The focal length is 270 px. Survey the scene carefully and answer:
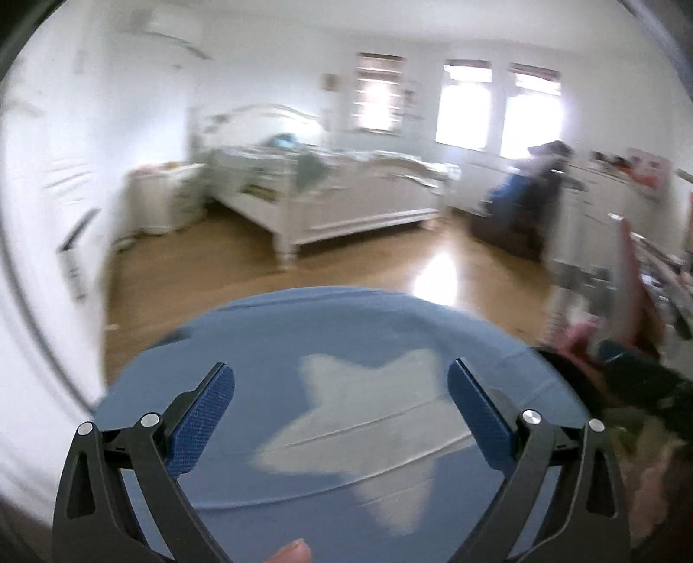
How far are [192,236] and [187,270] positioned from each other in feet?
2.19

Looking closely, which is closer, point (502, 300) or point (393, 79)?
point (502, 300)

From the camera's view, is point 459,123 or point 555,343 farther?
point 459,123

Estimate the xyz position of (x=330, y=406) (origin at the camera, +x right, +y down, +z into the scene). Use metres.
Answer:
(-0.010, 0.113, 0.239)

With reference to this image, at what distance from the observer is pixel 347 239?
2.16 meters

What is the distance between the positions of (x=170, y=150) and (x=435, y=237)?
9.732 feet

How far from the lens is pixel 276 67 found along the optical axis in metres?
2.55

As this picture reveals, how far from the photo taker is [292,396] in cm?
24.5

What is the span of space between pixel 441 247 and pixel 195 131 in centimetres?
297.1

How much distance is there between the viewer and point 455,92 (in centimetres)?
281.4

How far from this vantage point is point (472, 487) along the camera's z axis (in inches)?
6.39

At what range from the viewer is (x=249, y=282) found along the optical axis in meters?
1.48

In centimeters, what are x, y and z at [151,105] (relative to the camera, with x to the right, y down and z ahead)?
(-187.8, -181.6, 165.8)

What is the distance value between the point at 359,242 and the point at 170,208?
1717mm

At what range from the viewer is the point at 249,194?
5.956 ft

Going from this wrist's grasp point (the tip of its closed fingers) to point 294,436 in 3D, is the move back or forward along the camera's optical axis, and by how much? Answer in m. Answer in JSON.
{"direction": "forward", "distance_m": 0.078}

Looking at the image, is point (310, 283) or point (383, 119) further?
point (383, 119)

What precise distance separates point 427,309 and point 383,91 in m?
4.28

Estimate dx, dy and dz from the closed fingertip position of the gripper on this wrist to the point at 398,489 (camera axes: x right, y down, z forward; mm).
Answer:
(47, 128, 38)

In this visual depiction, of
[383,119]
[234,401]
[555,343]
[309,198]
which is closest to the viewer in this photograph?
[234,401]

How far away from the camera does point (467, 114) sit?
9.251 ft

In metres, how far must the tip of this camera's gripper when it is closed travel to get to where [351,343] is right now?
0.18

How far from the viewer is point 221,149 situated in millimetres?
2466

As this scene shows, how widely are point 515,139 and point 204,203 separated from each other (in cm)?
374.9

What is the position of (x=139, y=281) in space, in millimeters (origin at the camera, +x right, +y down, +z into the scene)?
(-1334, -49, 1397)

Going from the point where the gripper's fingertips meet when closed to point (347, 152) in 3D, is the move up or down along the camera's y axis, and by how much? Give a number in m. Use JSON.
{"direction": "up", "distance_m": 0.888}

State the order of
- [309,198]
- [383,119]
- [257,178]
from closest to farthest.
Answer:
[309,198]
[257,178]
[383,119]
